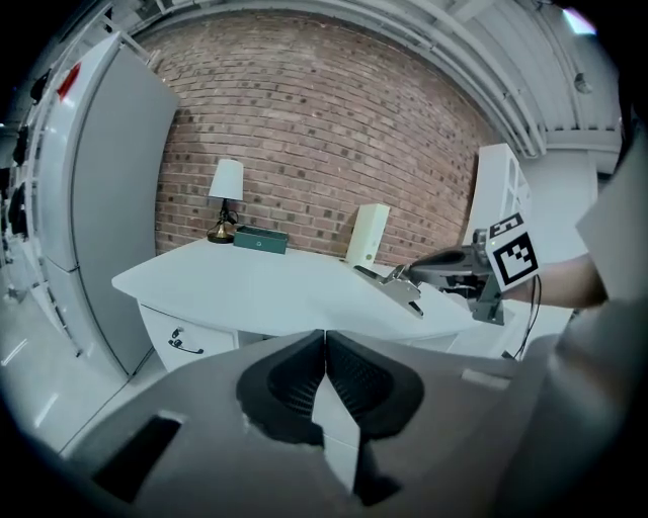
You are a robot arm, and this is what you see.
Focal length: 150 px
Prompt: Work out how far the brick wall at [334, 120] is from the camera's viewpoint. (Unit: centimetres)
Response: About 66.6 centimetres.

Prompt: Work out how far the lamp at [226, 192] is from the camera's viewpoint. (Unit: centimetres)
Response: About 57.2 centimetres.

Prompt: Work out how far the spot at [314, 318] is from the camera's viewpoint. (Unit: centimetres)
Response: About 33.5 centimetres.

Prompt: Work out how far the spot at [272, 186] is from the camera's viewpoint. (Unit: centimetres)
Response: About 72.4 centimetres.

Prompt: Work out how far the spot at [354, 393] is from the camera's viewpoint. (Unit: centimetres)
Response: About 7.3 centimetres.

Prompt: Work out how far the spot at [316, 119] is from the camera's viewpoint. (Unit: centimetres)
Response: About 65.0 centimetres.

